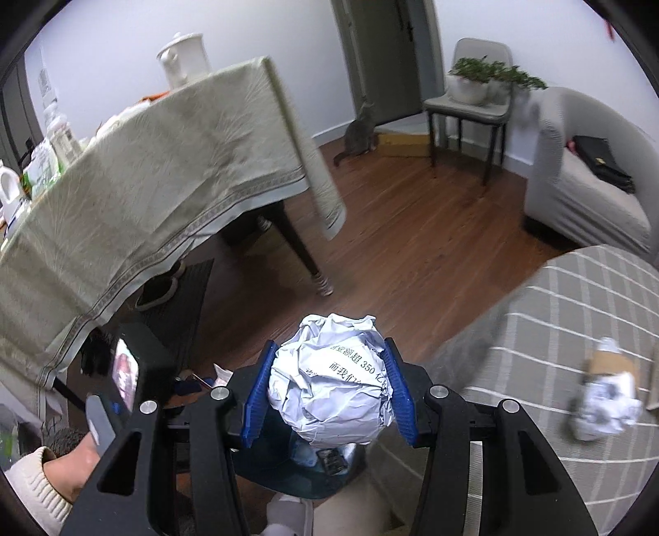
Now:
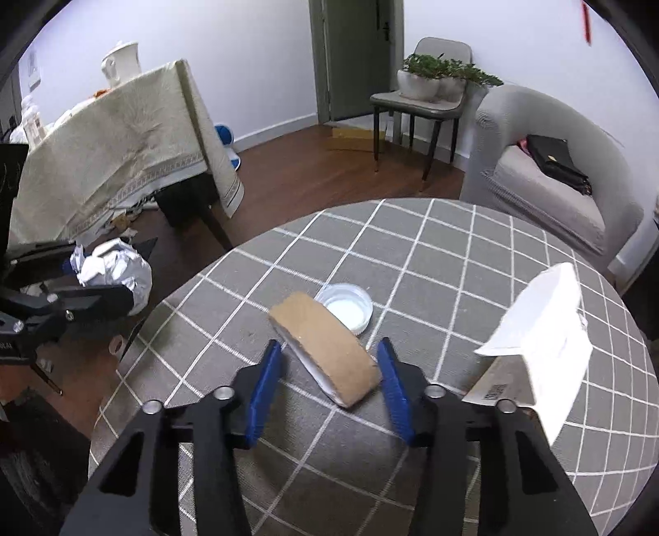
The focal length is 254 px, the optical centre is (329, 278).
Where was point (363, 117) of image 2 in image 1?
[401, 120]
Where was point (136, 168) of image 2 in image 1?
[220, 186]
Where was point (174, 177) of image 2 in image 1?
[270, 196]
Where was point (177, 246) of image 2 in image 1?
[241, 267]
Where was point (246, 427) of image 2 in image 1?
on the gripper
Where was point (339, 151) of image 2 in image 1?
[391, 158]
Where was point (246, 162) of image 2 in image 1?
hidden
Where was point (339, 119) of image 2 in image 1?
[379, 124]
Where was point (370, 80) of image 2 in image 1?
[402, 82]
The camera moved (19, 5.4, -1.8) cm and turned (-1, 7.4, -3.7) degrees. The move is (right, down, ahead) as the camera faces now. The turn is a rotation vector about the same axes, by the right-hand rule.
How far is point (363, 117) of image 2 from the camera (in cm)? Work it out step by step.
Same point in image 1: (401, 120)
Lens distortion: too large to triangulate
Depth by eye: about 213.5 cm
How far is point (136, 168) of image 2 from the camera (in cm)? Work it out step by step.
Same point in image 1: (220, 186)
Lens distortion: too large to triangulate
Depth by eye: about 40.6 cm
